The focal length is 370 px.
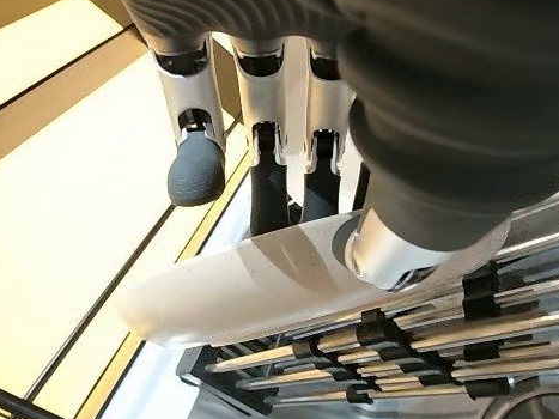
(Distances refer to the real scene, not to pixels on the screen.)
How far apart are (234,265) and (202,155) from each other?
0.040 meters

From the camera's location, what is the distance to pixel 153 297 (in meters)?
0.153

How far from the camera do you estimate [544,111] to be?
53mm

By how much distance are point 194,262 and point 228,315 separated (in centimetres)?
2.4

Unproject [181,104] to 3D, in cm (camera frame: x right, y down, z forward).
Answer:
(-3.3, -3.6, 12.8)

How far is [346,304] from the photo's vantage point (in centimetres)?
13.6

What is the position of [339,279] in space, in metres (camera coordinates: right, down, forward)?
(0.020, 0.024, 0.127)

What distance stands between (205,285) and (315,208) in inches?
2.20

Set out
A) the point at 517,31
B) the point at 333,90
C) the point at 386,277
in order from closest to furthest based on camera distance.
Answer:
1. the point at 517,31
2. the point at 386,277
3. the point at 333,90

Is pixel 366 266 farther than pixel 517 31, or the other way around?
pixel 366 266

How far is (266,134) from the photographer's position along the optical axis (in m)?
0.162

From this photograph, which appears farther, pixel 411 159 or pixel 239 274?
pixel 239 274

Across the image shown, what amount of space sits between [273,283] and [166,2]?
8.8 cm

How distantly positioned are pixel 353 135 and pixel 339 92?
75 mm

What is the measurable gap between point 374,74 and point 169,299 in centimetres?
12.2

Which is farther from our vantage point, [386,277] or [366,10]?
[386,277]

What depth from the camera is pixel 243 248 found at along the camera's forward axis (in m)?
0.133

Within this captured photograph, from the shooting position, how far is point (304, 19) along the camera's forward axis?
82 millimetres

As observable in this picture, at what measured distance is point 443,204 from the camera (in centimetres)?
6.7

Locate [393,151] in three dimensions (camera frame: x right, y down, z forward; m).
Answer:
(0.020, -0.010, 0.066)

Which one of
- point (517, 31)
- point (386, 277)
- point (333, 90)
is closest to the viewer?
point (517, 31)

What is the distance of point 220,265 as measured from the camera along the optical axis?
138mm

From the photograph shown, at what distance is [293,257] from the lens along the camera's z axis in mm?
126
